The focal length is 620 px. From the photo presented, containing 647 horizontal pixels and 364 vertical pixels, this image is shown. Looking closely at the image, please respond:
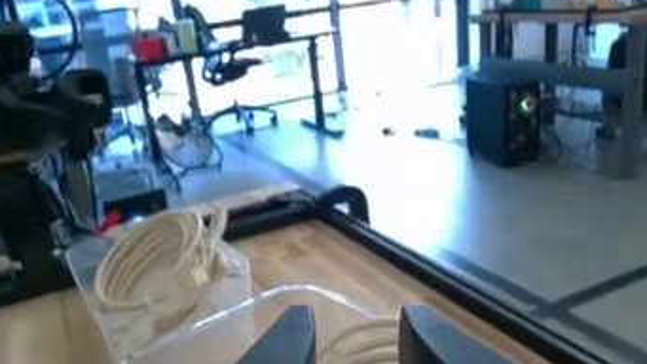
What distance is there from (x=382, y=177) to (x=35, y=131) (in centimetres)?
321.1

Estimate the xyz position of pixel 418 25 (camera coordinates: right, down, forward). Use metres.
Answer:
(0.804, -1.321, 5.414)

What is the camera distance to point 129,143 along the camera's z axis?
13.967ft

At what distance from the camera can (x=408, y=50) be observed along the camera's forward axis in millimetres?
5424

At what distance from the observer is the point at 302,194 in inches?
35.54

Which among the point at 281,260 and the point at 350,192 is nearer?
the point at 281,260

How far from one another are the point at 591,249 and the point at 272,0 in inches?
130.34

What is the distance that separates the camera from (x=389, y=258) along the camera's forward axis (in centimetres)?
70.6

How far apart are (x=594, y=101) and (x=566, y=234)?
4.107ft

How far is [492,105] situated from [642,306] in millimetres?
1629

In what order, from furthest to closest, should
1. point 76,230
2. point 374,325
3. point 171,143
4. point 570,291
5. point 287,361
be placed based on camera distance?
point 171,143
point 570,291
point 76,230
point 374,325
point 287,361

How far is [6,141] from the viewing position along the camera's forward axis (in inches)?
21.95

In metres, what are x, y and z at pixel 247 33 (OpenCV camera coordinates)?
(-0.521, -1.009, 4.322)

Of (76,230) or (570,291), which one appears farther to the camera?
(570,291)

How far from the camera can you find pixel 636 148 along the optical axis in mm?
3192

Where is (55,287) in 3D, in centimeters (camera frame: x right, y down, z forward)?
(-32.0, 12.6, 72.5)

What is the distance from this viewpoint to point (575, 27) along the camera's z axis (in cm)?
360.2

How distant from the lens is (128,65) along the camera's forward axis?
4219mm

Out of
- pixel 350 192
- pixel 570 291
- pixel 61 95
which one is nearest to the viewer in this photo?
pixel 61 95

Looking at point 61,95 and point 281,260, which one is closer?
point 61,95

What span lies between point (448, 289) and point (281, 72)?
437.8 cm

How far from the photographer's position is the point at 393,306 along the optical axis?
611mm

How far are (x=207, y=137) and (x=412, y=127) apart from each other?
4.872 ft
